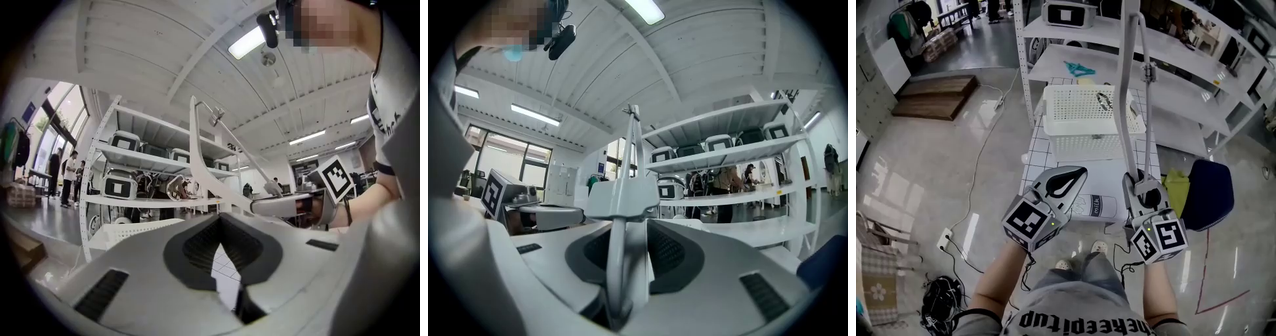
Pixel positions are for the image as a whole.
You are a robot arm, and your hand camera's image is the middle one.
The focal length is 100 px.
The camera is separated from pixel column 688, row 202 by 2.5ft.
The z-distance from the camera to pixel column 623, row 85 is 4.6ft.
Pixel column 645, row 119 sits 6.8ft from the camera.
